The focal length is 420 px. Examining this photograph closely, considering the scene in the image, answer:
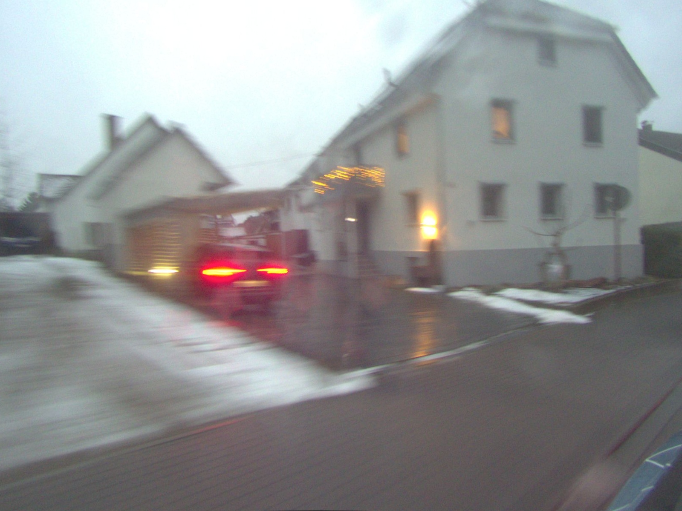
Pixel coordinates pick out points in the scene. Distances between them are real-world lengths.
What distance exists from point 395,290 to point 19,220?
1092 inches

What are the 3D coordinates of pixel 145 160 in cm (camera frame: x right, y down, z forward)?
(-584, -273, 1237)

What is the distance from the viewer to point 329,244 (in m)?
19.4

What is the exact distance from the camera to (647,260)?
638 inches

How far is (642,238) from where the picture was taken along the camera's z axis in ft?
58.4

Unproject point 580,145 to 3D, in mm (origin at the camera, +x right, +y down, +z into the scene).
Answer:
(8242, -3643, 14995)

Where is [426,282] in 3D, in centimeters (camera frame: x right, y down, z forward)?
(282, 86, 1414)

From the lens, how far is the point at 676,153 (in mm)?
27656

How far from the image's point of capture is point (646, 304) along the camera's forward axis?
10.9 metres

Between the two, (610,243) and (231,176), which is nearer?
(231,176)

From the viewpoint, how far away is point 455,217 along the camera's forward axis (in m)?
13.3

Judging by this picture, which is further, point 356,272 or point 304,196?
point 304,196

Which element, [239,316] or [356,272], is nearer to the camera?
[239,316]

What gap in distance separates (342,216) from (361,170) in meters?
2.88

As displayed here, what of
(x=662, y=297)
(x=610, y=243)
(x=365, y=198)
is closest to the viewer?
(x=662, y=297)

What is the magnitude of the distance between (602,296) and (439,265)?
14.1ft

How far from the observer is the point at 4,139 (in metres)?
27.9

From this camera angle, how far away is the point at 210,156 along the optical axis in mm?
13376

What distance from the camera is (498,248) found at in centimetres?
1384

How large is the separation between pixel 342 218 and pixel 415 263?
498 centimetres

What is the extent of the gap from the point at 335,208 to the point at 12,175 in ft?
81.0

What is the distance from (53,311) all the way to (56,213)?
1711 cm

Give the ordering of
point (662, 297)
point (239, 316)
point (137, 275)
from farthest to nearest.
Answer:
point (662, 297) > point (137, 275) > point (239, 316)
